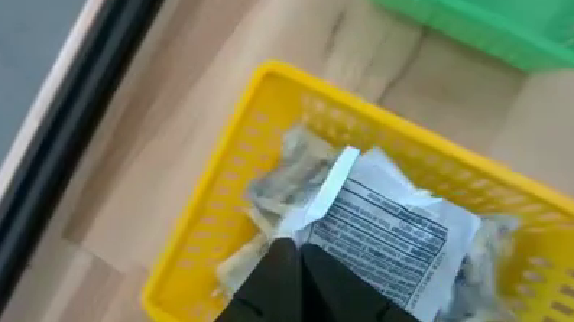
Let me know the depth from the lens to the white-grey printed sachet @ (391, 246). The depth is 0.18 m.
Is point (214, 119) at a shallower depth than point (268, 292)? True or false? False
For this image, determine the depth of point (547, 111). Around 0.24 m.
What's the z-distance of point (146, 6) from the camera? It's roughly 0.25 m from the lens.
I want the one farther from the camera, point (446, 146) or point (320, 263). point (446, 146)
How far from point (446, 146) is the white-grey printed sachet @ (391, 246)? It comes to 0.04 m.
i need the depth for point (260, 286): Around 0.08 m.
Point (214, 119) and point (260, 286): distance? I'd say 0.18 m.
